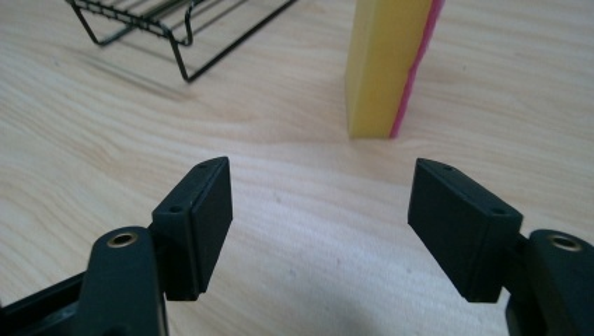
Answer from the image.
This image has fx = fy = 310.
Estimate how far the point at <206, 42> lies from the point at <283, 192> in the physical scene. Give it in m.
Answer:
0.175 metres.
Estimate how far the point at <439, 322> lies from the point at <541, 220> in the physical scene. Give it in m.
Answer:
0.083 metres.
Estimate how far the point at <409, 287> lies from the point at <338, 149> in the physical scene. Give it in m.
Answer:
0.088 metres.
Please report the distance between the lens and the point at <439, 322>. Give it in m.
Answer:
0.132 metres.
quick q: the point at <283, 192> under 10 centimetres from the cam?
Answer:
No.
